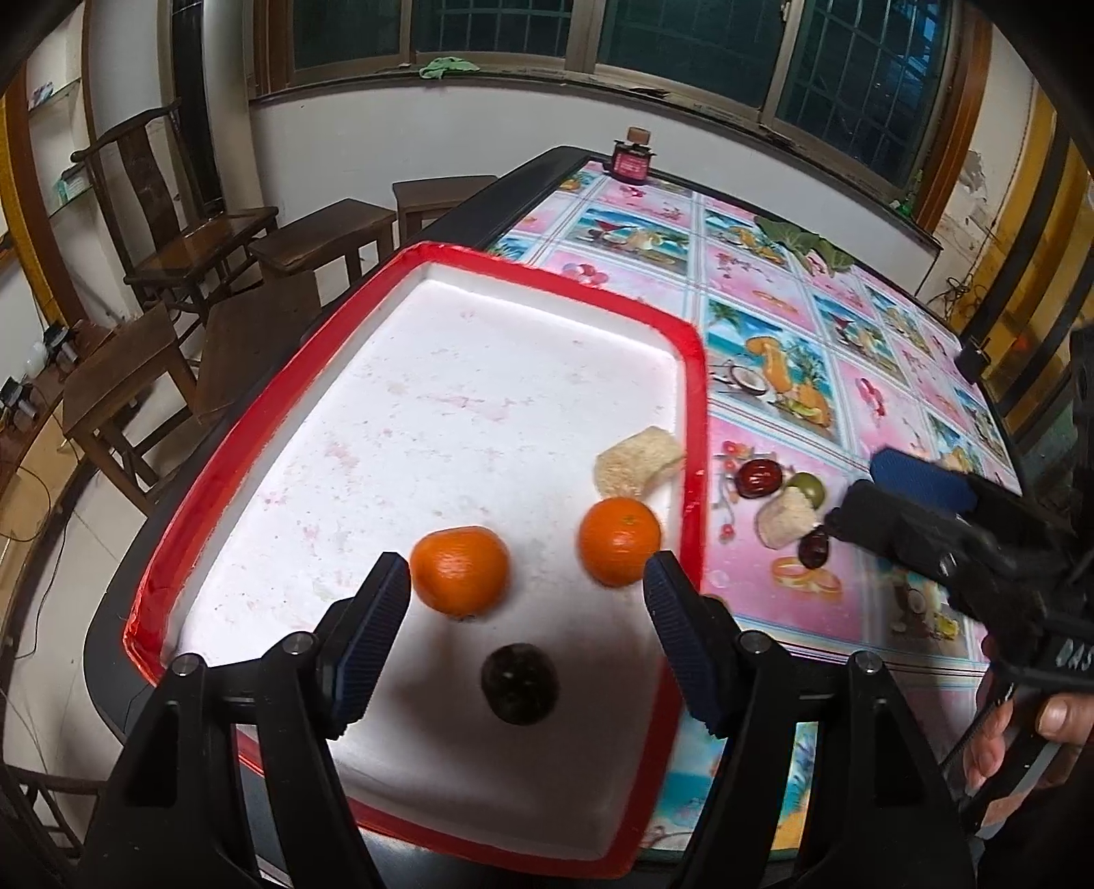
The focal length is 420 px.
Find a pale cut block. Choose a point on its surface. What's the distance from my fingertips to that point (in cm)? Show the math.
Where the fingertips would meet: at (524, 558), depth ≈ 13.1 cm
Pale cut block: at (636, 466), depth ≈ 17.8 cm
Forward = object depth - fingertip depth = 17.8 - 13.1 = 4.7 cm
Right of the fingertips ≈ 4.8 cm
Down from the fingertips ≈ -2.7 cm
Distance = √(forward² + right² + down²) = √(4.7² + 4.8² + (-2.7)²) = 7.2 cm
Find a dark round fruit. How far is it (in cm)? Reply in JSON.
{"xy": [520, 682], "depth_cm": 12.3}
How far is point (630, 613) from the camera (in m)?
0.17
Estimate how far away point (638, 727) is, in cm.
13.6
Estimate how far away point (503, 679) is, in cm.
12.3
